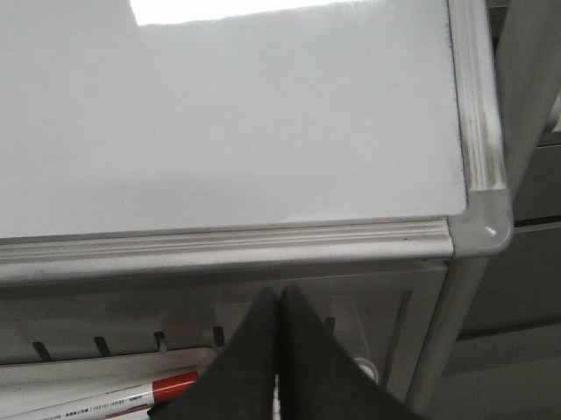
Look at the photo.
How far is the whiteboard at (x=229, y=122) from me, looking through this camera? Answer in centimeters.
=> 20
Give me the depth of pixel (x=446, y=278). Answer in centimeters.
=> 26
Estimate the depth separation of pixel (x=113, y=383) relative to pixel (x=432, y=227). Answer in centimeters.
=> 10
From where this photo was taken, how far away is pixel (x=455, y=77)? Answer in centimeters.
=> 21
